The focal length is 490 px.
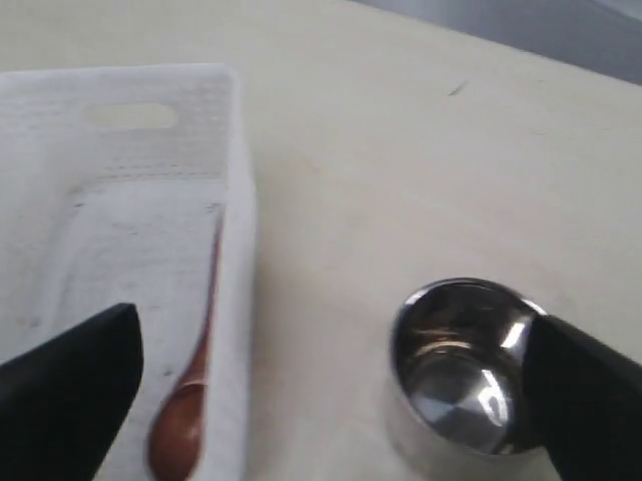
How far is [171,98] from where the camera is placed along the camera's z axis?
0.958 feet

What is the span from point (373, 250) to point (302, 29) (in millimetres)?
241

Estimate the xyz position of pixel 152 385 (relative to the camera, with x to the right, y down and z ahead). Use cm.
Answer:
(-3.5, 3.5, 10.5)

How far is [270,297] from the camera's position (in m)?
0.288

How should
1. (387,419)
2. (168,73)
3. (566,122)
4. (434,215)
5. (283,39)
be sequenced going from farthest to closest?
(283,39), (566,122), (434,215), (168,73), (387,419)

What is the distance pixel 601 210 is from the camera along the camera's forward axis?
12.40 inches

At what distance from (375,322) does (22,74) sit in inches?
9.70

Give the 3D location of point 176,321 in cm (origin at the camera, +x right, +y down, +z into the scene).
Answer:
(-8.3, 5.8, 28.4)

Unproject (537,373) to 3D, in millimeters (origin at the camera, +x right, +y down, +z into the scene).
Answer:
(43, 30, 99)

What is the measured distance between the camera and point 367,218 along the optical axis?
32.0 cm

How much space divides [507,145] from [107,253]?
279mm

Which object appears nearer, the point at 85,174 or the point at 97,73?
the point at 97,73

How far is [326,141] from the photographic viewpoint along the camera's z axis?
0.362m

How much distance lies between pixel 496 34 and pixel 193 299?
2.057ft

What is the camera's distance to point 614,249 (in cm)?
29.9

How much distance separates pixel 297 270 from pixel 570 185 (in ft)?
0.617

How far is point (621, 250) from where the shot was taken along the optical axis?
298 millimetres

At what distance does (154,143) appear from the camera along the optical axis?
321 millimetres

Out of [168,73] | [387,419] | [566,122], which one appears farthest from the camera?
[566,122]

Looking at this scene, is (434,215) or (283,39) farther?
(283,39)

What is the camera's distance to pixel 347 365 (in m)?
0.264

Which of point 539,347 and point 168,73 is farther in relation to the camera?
point 168,73

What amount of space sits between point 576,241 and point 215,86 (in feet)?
0.767
